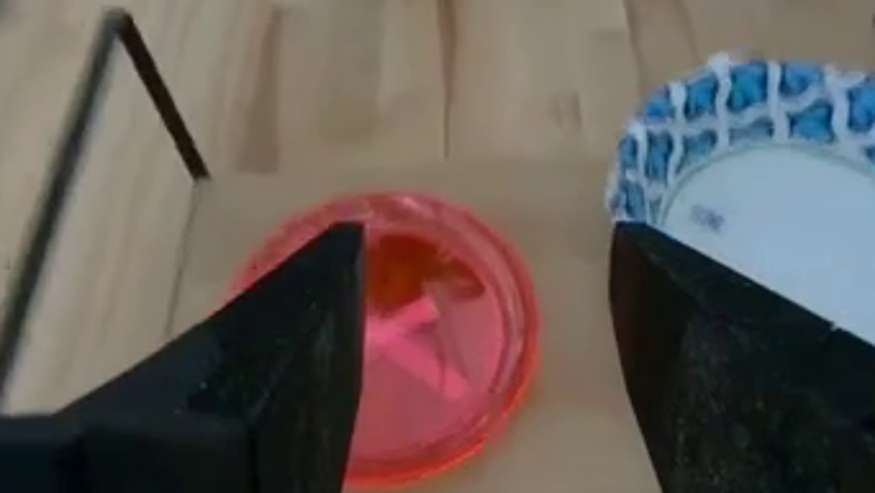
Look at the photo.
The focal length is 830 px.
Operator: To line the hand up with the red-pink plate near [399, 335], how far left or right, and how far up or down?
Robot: Left: 1.0 inches / down: 7.3 inches
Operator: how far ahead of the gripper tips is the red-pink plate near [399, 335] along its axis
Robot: 10.2 inches
